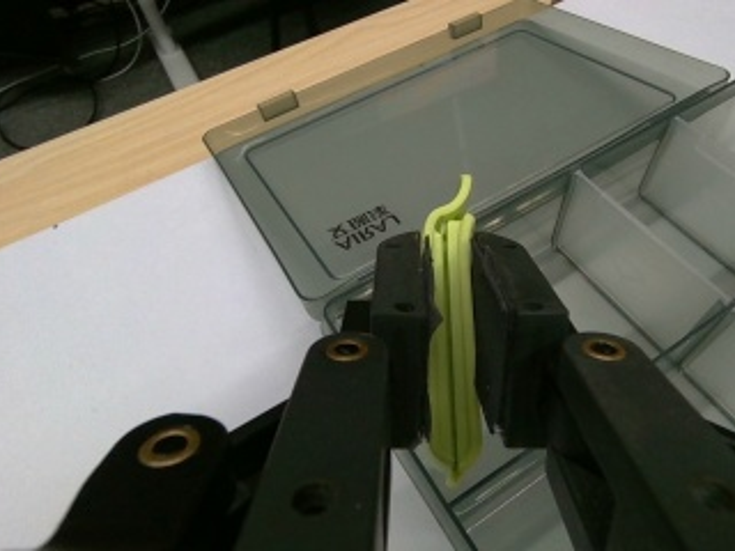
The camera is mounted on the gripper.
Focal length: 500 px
> Depth of the surface at (221, 28) from the viewer? Tell me briefly.
Somewhere near 1.628 m.
> Depth comparison between the surface at (132, 102) and the surface at (706, 198): which is farther? Tell me briefly.
Looks like the surface at (132, 102).
> More than 0.51 m between the camera and the surface at (26, 221)? True or false?
False
> closer to camera: the surface at (492, 460) or the surface at (120, 414)? Tell me briefly.
The surface at (492, 460).
> Work out how far the surface at (260, 322) is from the camera's viewpoint. Tell me briefly.
Its depth is about 0.195 m.
> Please estimate how far the surface at (260, 322) lies from the surface at (221, 28). Tell me briefly.
About 1.695 m, straight-line.
